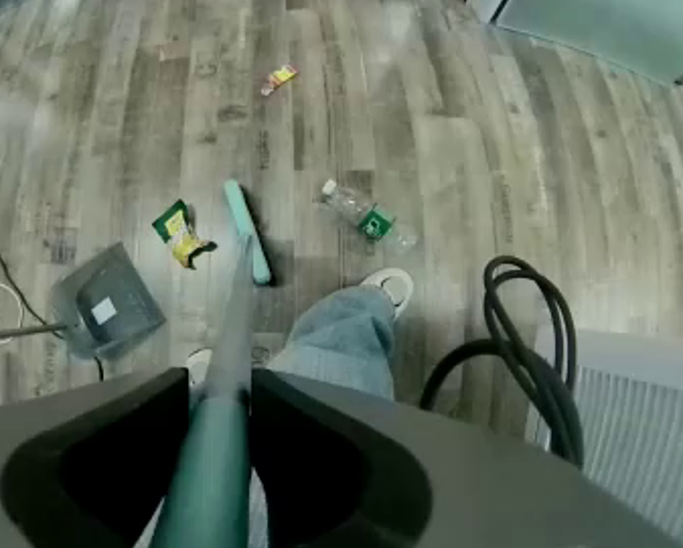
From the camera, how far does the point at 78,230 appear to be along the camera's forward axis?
660mm

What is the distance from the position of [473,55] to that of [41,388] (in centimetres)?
170.0

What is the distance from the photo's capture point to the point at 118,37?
0.683 meters

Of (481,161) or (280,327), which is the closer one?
(280,327)

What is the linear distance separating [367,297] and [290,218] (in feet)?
0.900

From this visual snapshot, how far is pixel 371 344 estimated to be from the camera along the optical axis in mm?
538

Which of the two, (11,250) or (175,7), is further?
(175,7)

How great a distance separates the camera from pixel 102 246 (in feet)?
2.207

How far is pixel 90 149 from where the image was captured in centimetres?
66.7

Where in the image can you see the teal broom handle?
(203, 528)

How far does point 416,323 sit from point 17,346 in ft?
3.886

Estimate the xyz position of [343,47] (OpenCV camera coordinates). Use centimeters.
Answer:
(5.1, -65.2, 79.2)

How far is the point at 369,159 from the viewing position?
0.787m

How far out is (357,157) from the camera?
2.566 ft

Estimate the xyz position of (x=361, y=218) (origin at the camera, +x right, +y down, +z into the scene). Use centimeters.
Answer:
(4.9, -12.5, 72.2)

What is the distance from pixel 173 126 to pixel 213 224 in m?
0.324

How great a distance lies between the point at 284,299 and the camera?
29.36 inches

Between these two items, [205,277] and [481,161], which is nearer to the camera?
[205,277]
